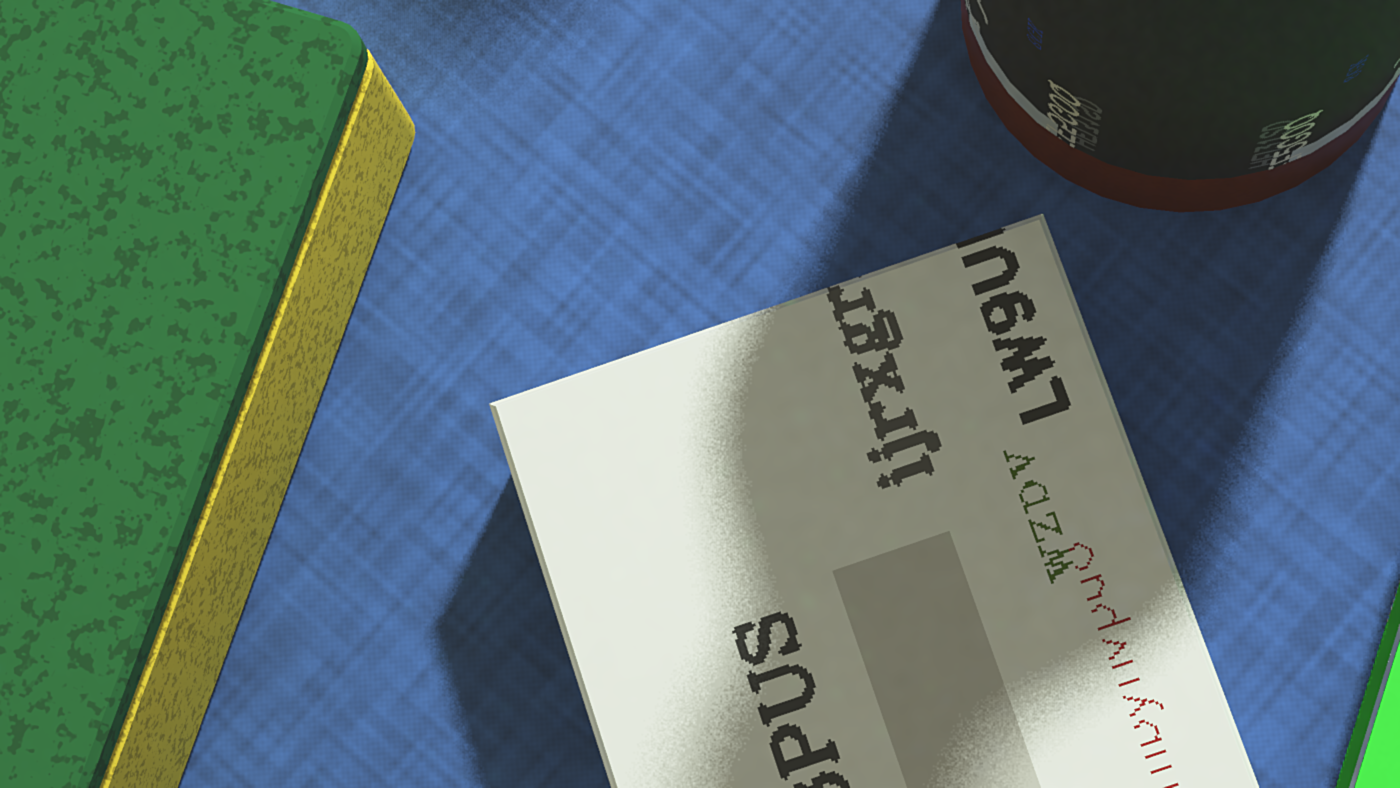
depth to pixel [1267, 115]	32 cm
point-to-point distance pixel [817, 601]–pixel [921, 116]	8 cm
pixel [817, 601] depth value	32 cm
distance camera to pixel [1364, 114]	34 cm
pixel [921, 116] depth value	36 cm
